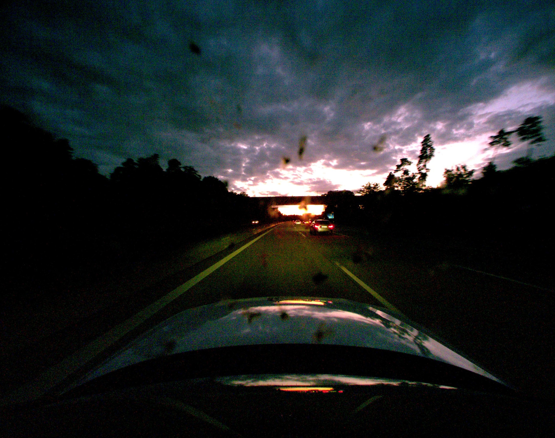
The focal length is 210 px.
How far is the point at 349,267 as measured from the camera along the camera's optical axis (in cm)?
629

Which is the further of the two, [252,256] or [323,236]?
[323,236]

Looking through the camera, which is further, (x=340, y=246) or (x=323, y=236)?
(x=323, y=236)

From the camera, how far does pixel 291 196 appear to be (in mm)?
43848

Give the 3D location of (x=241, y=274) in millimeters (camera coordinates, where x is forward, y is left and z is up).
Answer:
(5689, 1084, -1530)

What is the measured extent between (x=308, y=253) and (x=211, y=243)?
4.35 m

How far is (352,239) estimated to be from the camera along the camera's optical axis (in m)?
14.6

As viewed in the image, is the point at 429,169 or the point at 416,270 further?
the point at 429,169

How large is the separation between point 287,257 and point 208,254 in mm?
3247

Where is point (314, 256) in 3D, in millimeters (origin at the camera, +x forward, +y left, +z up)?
(8104, -1296, -1512)

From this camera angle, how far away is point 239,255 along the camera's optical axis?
8.52m

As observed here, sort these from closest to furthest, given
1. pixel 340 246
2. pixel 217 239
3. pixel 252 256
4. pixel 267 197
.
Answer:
pixel 252 256 → pixel 217 239 → pixel 340 246 → pixel 267 197

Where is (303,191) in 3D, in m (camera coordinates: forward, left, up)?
(43.83, -4.72, 5.38)

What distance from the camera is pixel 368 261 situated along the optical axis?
7.03 meters

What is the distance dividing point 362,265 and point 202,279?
4776mm

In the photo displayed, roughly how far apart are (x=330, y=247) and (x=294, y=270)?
5.41m

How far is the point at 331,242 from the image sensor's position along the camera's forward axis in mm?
13214

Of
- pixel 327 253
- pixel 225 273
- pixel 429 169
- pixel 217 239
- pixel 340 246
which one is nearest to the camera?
pixel 225 273

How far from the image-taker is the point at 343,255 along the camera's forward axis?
8256mm

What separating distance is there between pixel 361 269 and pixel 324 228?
1231 centimetres

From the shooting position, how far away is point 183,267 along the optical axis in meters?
6.37

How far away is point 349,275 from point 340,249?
187 inches

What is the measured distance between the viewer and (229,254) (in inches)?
353
